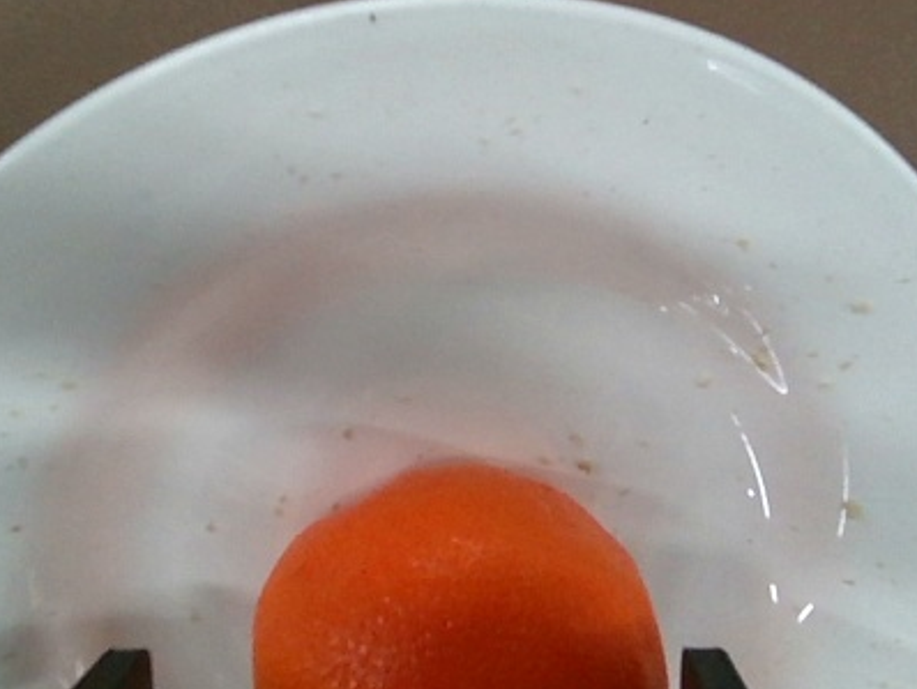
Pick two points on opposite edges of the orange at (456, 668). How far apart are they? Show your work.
Physical span ≈ 6.9 cm
Opposite edges: (254, 668), (667, 668)
Span in the image = 667 - 254 = 413 px
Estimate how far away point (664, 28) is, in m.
0.125
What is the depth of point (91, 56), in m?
0.146
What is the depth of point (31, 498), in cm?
15.5
